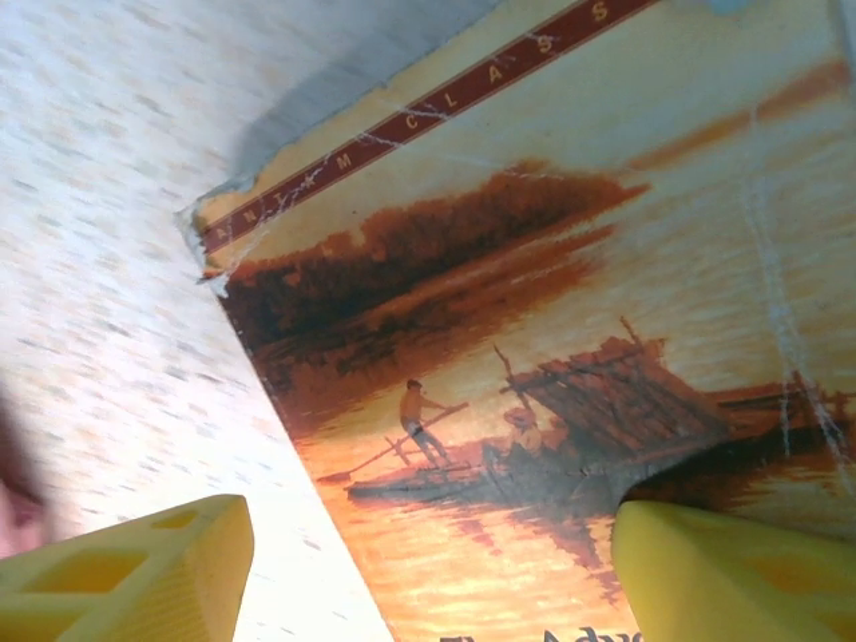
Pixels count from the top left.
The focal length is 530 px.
Operator: What is the distance that the fingertips are from the book at (535, 333)?
A: 3.8 cm
B: 5.5 cm
C: 2.6 cm
Robot: A
